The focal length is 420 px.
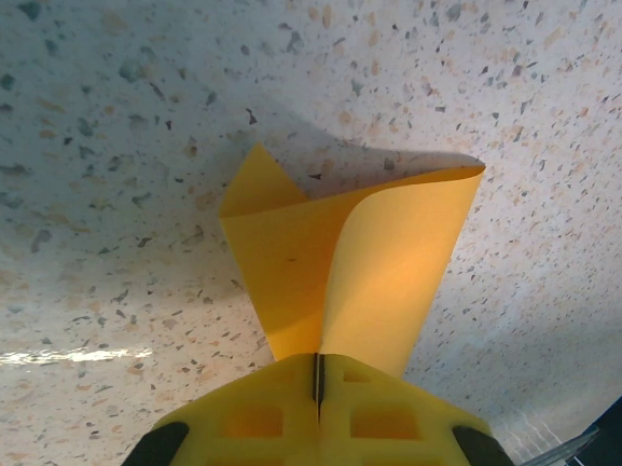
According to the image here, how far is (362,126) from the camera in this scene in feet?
0.30

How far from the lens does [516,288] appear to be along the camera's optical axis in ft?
0.59

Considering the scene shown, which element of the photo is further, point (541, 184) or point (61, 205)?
point (541, 184)

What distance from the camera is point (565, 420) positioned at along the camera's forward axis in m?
0.43

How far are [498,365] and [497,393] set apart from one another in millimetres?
42

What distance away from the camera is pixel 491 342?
203mm

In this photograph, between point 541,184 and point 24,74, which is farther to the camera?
point 541,184

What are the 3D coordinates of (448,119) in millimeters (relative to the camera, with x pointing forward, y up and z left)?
(102, 28, -34)

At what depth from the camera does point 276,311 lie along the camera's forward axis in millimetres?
111

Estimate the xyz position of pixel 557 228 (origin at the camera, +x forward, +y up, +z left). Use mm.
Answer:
(165, 2, -98)

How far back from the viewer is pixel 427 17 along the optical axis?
3.26 inches

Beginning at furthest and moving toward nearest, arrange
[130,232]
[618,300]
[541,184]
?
[618,300] → [541,184] → [130,232]

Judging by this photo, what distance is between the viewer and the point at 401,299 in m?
0.13

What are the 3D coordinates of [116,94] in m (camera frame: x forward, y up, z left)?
(0.065, 0.022, 0.031)

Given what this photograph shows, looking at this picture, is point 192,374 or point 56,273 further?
point 192,374

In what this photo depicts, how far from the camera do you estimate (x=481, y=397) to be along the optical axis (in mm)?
248

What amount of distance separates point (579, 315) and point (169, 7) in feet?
0.89

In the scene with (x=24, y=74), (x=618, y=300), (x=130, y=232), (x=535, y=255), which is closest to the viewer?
(x=24, y=74)

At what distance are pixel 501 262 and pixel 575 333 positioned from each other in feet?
0.50

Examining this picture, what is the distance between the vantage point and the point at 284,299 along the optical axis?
0.11 metres

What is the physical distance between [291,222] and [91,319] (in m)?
0.05

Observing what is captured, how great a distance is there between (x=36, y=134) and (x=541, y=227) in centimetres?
16.1
